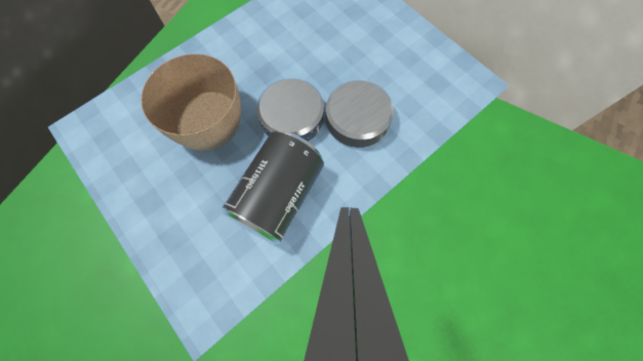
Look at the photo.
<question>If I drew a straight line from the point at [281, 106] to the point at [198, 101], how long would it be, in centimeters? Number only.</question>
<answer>12.5</answer>
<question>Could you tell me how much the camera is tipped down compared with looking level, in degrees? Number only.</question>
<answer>72</answer>
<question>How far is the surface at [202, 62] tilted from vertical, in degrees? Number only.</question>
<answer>3</answer>
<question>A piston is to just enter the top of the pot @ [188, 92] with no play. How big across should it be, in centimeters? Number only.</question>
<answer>10.8</answer>
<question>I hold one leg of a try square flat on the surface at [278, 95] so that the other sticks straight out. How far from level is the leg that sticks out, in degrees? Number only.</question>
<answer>90</answer>
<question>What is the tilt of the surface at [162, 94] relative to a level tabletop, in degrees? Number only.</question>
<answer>82</answer>
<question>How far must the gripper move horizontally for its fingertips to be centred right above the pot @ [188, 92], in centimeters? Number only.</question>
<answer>24.4</answer>
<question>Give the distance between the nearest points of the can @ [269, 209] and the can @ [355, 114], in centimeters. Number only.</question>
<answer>4.3</answer>
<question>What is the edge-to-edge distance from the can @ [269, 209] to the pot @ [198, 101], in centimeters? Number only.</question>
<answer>4.7</answer>
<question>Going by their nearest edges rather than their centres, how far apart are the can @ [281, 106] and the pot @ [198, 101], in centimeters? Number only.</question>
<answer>2.0</answer>
